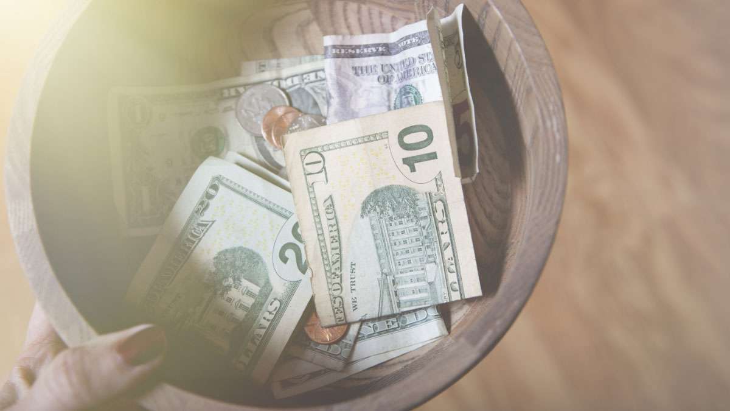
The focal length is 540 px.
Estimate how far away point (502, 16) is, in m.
0.191
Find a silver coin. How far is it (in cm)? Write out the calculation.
Location: (258, 106)
Edges: (241, 126), (277, 87)
Size in the image = √((277 - 241)² + (126 - 87)²) = 53 px
Actual size ≈ 2.6 cm
Distance from the camera = focal length · actual size / size in the image = 540 · 2.6 / 53 = 26.5 cm
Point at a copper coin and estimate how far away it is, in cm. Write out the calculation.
Location: (324, 332)
Edges: (304, 326), (344, 335)
Size in the image = √((344 - 304)² + (335 - 326)²) = 41 px
Actual size ≈ 1.7 cm
Distance from the camera = focal length · actual size / size in the image = 540 · 1.7 / 41 = 22.4 cm
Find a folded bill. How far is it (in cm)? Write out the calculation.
Location: (226, 269)
Edges: (224, 162), (239, 370)
Size in the image = √((239 - 224)² + (370 - 162)²) = 209 px
Actual size ≈ 9.1 cm
Distance from the camera = focal length · actual size / size in the image = 540 · 9.1 / 209 = 23.5 cm
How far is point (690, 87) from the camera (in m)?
0.322
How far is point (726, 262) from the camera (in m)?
0.311
